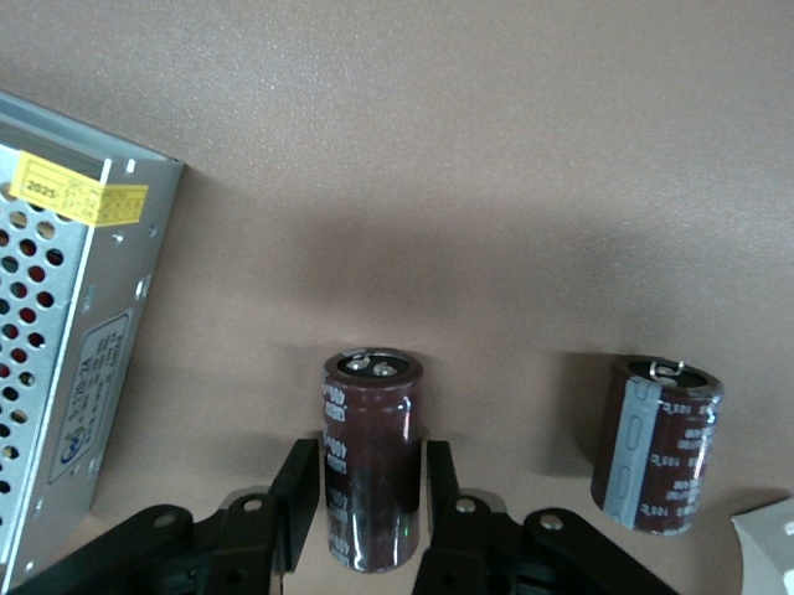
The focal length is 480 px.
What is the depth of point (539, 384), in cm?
16.0
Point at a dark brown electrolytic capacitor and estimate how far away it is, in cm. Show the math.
Pixel: (374, 458)
Edge pixels: (372, 348), (372, 572)
Apparent size = 572 − 348 = 224 px
Actual size ≈ 6.6 cm
Distance from the camera = focal length × actual size / apparent size = 480 × 6.6 / 224 = 14.1 cm
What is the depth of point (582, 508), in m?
0.172
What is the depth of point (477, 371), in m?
0.158
